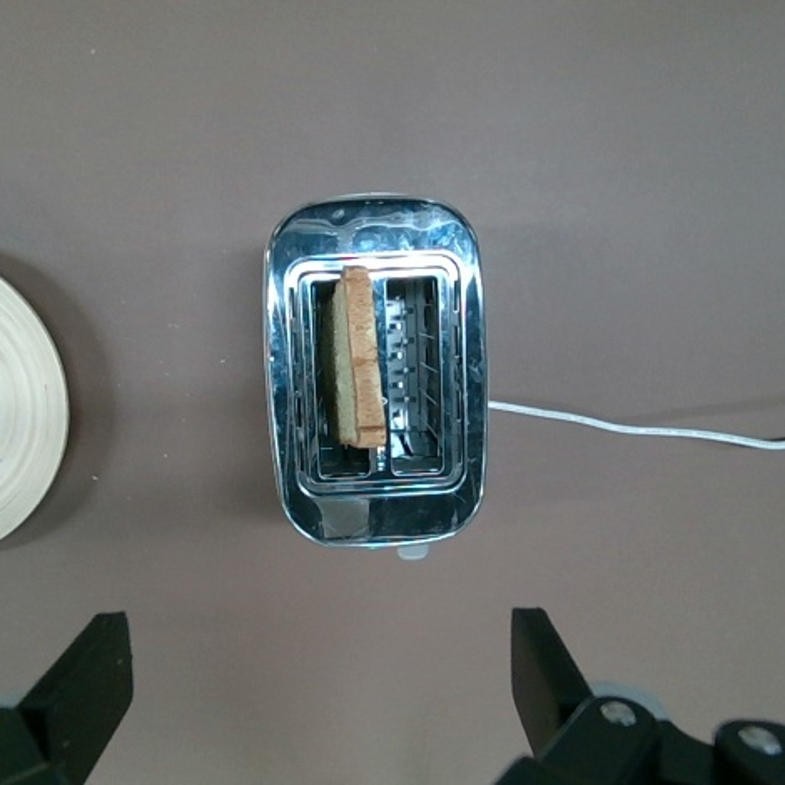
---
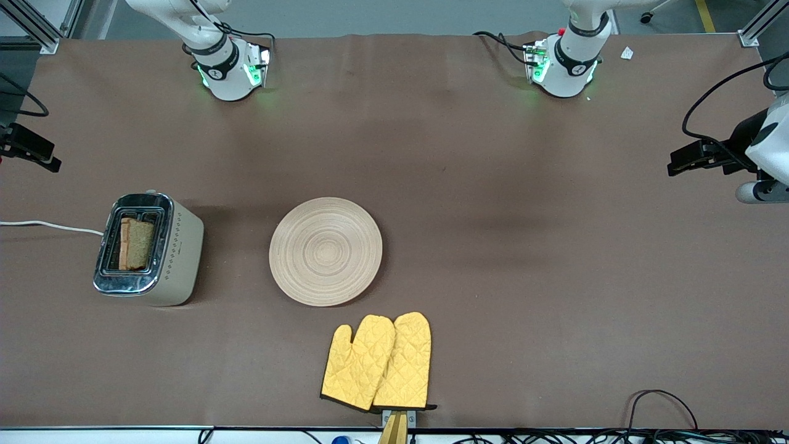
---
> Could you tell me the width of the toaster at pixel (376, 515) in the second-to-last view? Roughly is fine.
0.16 m
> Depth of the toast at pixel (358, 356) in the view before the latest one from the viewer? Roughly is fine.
0.40 m
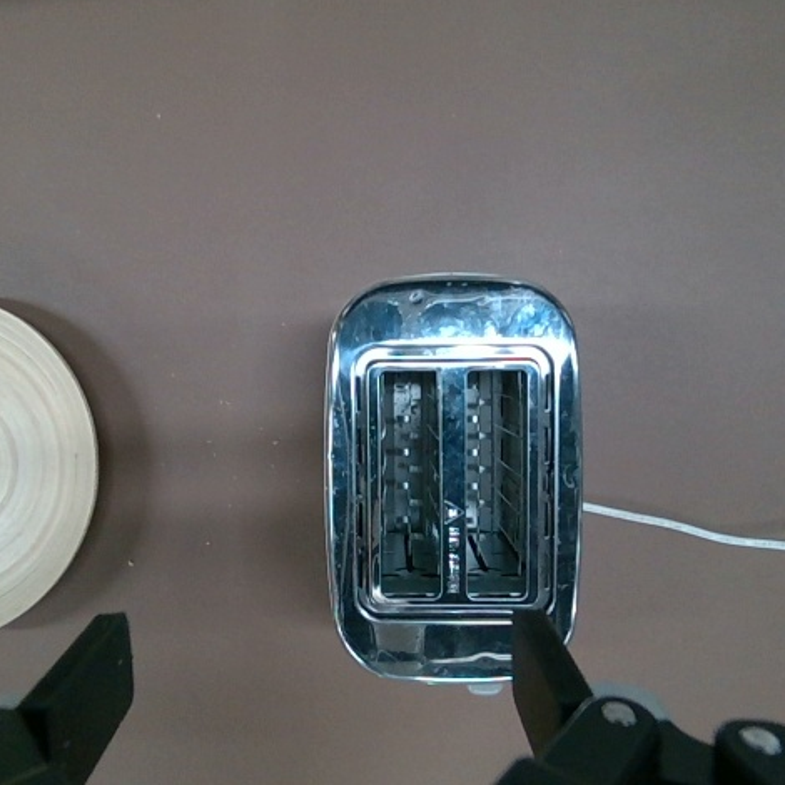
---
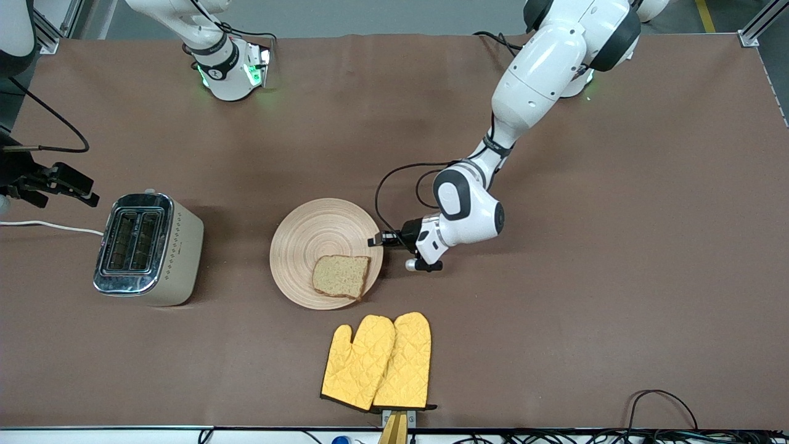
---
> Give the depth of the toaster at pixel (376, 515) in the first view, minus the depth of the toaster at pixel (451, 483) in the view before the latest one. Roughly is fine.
0.07 m
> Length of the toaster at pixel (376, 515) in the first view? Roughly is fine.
0.25 m
